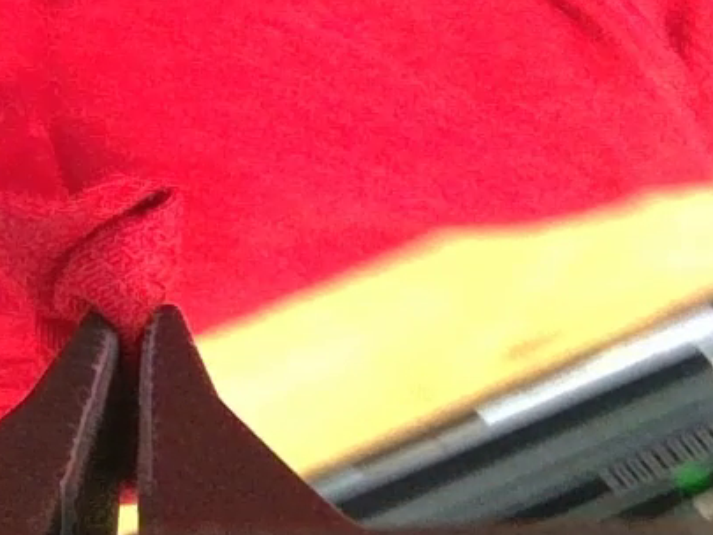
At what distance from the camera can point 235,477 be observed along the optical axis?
92 millimetres

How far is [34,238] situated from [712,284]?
137 millimetres

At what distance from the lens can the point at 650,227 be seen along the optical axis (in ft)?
0.734

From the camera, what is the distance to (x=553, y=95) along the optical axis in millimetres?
174

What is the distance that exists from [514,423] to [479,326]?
0.026m

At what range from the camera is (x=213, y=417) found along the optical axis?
105 mm

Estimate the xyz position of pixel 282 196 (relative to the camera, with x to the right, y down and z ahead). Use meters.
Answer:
(-0.011, -0.011, 0.170)

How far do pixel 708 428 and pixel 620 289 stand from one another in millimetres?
43

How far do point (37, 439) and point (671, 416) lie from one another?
177 mm

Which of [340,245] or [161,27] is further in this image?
[340,245]

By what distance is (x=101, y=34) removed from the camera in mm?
157

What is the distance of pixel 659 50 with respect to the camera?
0.173 metres

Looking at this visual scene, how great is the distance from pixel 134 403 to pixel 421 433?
0.429ft

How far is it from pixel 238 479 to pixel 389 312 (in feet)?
0.419

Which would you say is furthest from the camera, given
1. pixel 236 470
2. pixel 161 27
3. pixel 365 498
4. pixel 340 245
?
pixel 365 498

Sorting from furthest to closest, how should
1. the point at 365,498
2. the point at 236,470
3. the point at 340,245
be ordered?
the point at 365,498 → the point at 340,245 → the point at 236,470

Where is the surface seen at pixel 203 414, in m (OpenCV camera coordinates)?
(-0.014, 0.013, 0.106)

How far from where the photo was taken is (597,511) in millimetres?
252

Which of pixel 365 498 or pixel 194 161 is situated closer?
pixel 194 161

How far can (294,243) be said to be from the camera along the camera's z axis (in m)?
0.176

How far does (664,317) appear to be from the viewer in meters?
0.238

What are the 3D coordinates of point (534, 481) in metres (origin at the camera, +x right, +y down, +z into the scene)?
(0.035, 0.043, 0.247)
